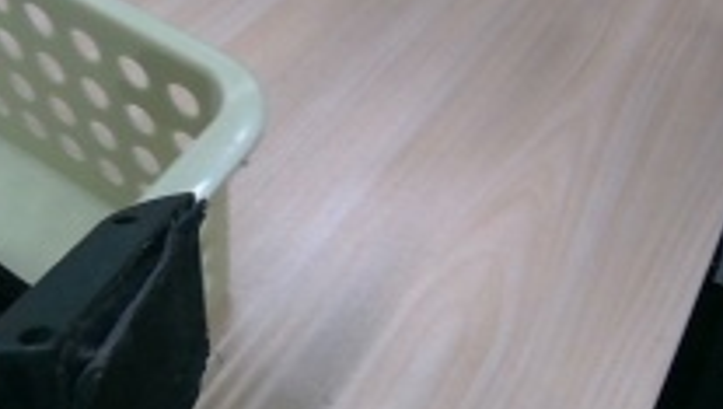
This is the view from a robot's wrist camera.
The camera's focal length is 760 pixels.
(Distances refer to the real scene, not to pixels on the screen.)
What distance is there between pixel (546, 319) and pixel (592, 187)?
5.9cm
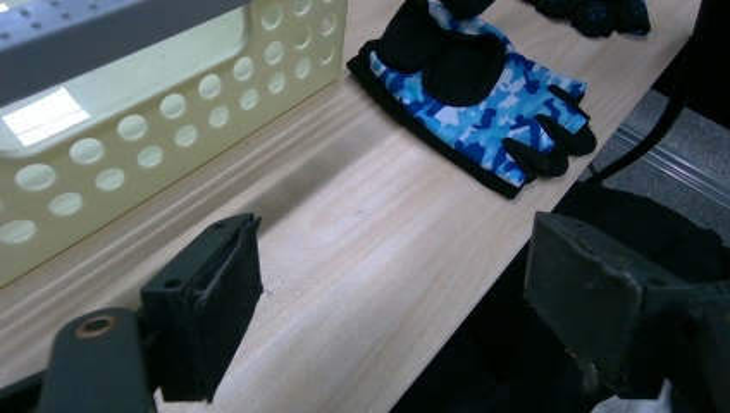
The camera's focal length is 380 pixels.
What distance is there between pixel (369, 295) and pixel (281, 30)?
10.6cm
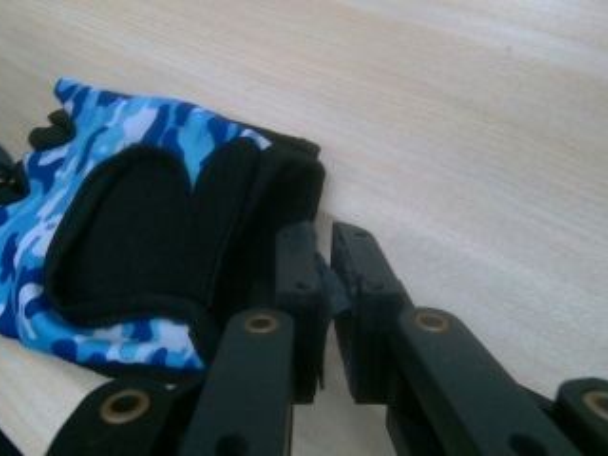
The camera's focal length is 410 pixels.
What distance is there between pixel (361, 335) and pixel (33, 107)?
17.7cm
